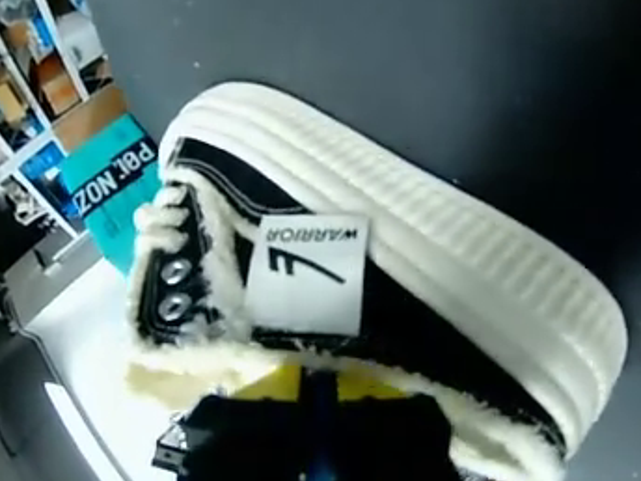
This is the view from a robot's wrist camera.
Is the spot at (470, 308) nearer to the camera than the spot at (204, 224), or the other way round?
the spot at (470, 308)
How far is the spot at (245, 228) from where the picture was taken?
14.2 centimetres
Straight-line distance, the spot at (554, 414) to the spot at (168, 21)?
26.7 centimetres
Seen from the camera, which is farther off, the spot at (520, 355) or the spot at (168, 21)?
the spot at (168, 21)
From where this photo was taken, how far away is the spot at (554, 414)?
8.3 centimetres
